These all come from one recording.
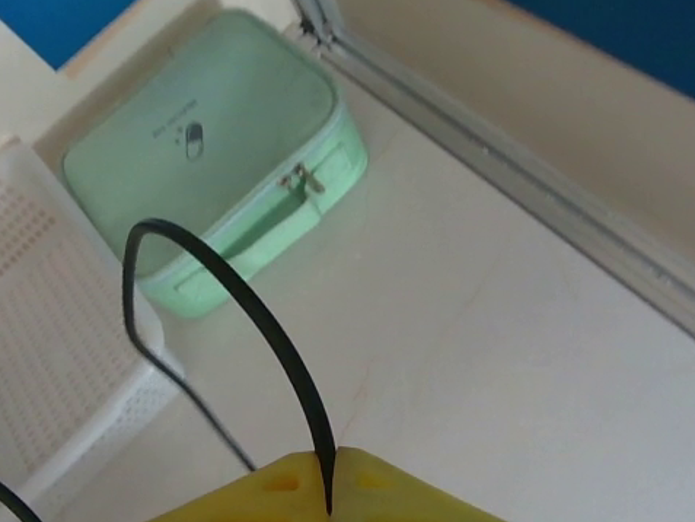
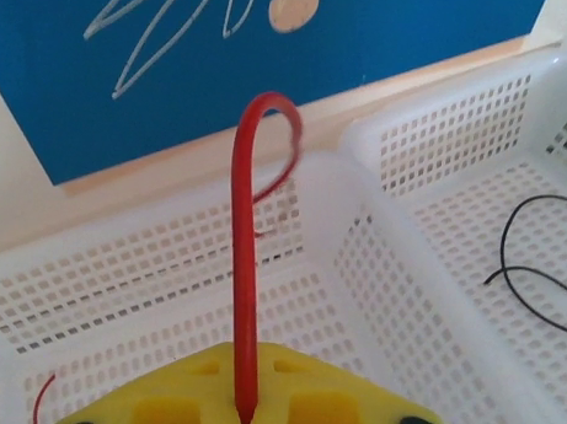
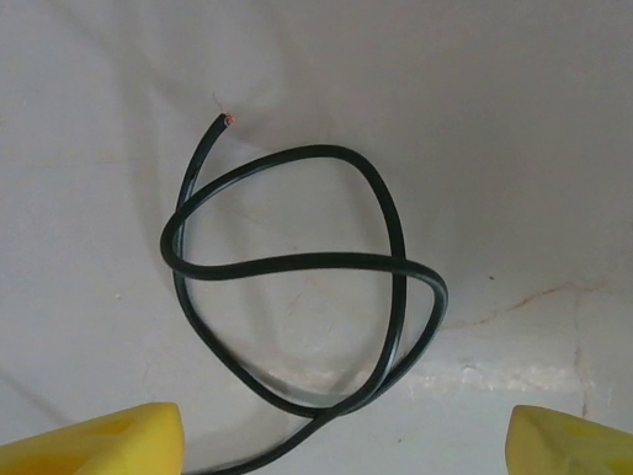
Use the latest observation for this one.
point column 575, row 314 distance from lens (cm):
11.8
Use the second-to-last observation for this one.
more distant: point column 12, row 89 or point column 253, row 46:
point column 253, row 46
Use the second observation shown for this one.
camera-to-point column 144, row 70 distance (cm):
29.6
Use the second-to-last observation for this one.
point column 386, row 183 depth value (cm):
44.6
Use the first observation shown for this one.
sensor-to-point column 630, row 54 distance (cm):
35.8
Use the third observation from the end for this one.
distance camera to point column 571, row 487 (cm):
38.8
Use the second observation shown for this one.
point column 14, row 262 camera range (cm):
32.5
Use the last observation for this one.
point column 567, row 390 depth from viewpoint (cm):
12.3
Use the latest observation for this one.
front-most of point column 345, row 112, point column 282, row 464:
point column 345, row 112
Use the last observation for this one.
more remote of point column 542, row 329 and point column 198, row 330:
point column 198, row 330
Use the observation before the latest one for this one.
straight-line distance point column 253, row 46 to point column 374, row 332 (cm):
22.8
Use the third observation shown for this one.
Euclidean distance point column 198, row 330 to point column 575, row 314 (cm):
10.6
